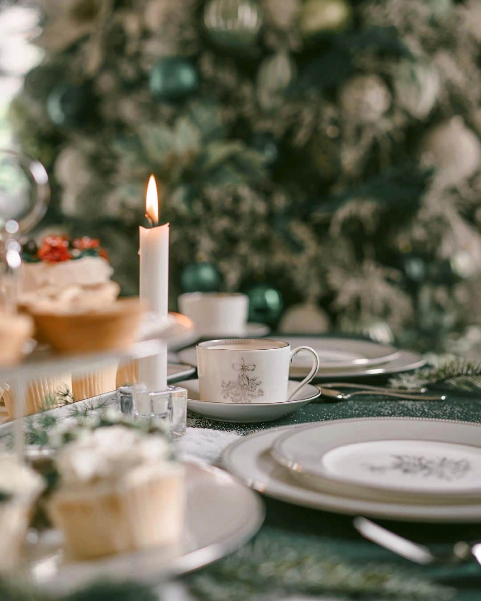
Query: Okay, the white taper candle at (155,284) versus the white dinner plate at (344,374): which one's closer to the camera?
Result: The white taper candle.
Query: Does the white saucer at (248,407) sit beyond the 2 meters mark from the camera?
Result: No.
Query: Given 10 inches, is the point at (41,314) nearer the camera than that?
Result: No.
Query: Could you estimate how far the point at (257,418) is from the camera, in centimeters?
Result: 95.7 centimeters.
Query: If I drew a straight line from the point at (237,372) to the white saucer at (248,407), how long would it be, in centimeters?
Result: 4.2 centimeters.
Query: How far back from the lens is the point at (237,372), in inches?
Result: 38.1 inches.
